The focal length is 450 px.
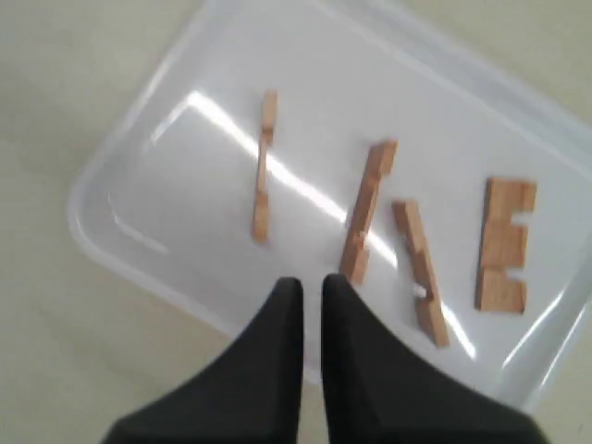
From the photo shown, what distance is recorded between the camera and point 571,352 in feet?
0.827

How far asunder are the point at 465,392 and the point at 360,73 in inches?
7.84

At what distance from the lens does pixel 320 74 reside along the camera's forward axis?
0.237 m

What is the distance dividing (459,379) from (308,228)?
0.376 ft

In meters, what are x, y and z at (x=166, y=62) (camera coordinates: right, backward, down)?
(-0.064, -0.228, -0.070)

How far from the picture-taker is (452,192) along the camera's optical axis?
0.243 metres

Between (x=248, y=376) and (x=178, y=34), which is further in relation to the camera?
(x=178, y=34)

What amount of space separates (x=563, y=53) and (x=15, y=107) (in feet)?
0.940

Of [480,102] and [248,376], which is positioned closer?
[248,376]

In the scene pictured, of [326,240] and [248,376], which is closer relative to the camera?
[248,376]

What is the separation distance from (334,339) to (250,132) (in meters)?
0.159

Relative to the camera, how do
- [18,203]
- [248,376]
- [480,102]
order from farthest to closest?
1. [480,102]
2. [18,203]
3. [248,376]

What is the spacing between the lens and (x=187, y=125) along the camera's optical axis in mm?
229

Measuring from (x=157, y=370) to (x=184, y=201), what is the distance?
0.085 m

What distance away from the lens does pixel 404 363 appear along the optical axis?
0.243 ft

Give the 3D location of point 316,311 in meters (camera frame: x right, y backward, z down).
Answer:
(0.011, -0.235, 0.056)

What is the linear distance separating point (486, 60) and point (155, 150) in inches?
7.11

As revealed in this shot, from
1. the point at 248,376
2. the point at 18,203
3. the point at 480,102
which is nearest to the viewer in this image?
the point at 248,376

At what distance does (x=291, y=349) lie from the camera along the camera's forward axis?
8.1 cm

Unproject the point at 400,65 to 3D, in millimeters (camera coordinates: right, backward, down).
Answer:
(55, -242, -73)

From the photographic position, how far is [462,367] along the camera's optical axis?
24.4 centimetres

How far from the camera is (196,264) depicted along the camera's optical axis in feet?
0.748

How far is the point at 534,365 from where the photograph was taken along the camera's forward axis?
247mm
